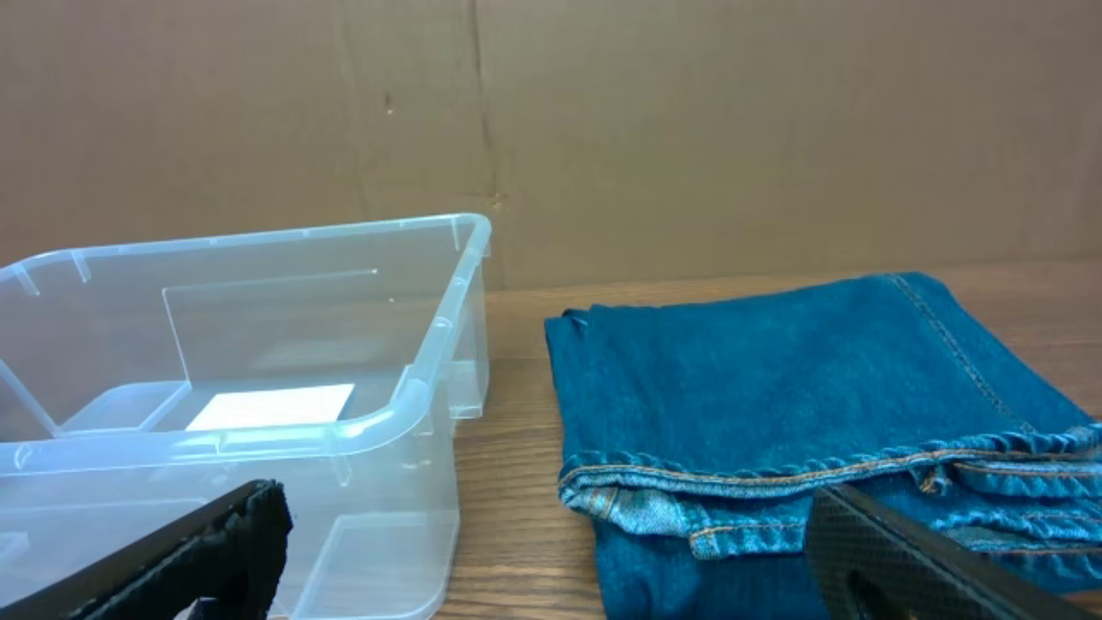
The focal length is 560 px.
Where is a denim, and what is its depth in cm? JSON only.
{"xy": [744, 402], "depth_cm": 33.6}
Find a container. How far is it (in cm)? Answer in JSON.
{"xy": [169, 333], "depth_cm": 48.9}
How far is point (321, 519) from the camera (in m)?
0.233
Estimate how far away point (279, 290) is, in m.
0.470
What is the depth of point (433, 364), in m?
0.245
